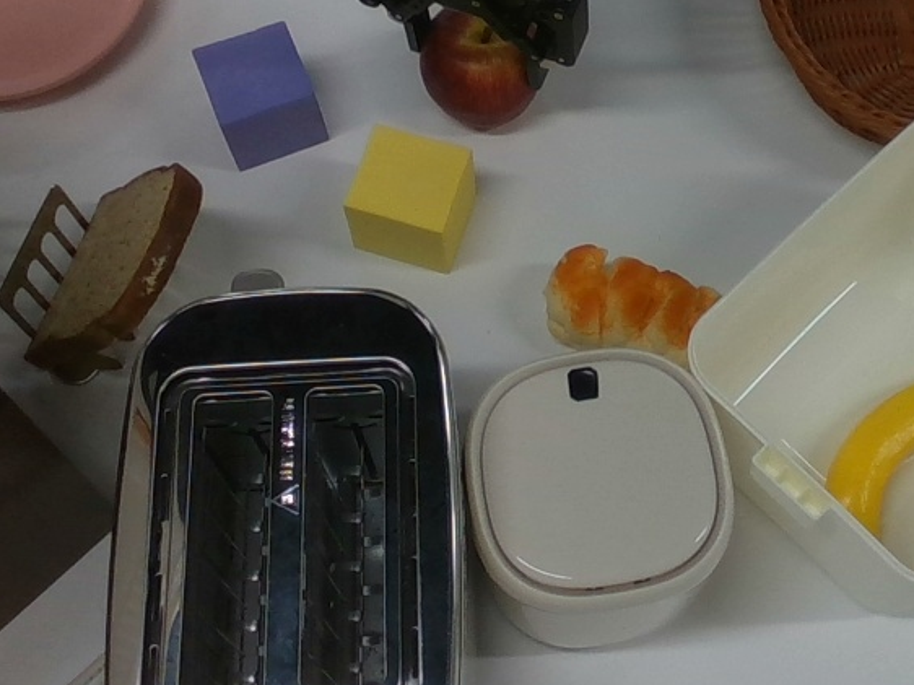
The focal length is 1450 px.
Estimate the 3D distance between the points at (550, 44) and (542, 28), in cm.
1.5
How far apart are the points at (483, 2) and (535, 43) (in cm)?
5.0
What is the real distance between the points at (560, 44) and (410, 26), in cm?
10.8
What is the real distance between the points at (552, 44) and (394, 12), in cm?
10.2
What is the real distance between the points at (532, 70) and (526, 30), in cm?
4.1
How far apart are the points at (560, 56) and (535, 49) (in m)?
0.016
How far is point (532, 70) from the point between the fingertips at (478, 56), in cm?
4.8
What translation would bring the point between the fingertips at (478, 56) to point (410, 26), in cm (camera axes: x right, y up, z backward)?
-4.0, 1.4, 2.5
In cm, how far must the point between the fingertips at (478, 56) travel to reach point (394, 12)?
6.6
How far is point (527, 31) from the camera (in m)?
0.861
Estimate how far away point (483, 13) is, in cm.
83.9
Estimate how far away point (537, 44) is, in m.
0.868
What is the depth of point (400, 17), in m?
0.889
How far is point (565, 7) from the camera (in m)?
0.820
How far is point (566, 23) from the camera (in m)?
0.831
